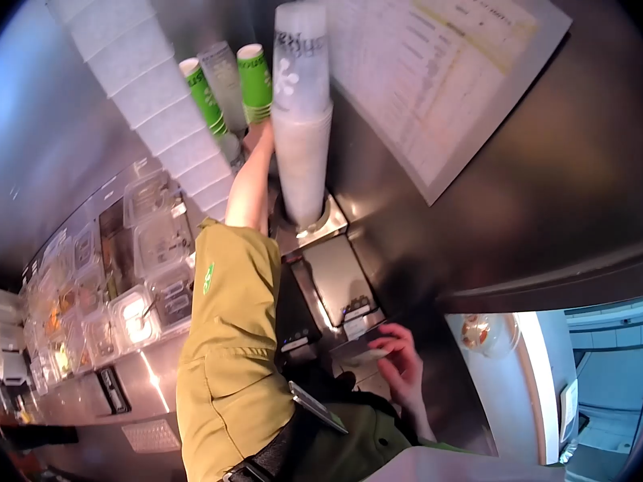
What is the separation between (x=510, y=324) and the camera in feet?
0.900

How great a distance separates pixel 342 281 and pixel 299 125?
1.088 feet

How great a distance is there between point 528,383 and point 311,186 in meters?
0.556

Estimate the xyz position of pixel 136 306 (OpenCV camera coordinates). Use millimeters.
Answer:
(-484, 170, 500)

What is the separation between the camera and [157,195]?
59.1 centimetres

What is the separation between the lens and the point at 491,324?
0.924ft

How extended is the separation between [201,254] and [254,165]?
0.166m

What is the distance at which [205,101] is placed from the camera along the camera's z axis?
42.4cm

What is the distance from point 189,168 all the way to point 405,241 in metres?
0.452

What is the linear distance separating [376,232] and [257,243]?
0.383m

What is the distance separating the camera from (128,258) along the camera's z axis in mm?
731

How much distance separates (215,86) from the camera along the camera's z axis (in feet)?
1.612

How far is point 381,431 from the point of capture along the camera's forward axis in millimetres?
212

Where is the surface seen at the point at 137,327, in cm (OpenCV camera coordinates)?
(-51.2, 23.9, 51.9)

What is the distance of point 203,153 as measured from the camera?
27.7 cm

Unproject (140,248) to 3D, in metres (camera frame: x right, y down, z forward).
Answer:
(-0.497, 0.020, 0.551)

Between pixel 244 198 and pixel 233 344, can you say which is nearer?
pixel 233 344

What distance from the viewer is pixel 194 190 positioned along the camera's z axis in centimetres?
32.9

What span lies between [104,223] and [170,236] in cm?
54.3
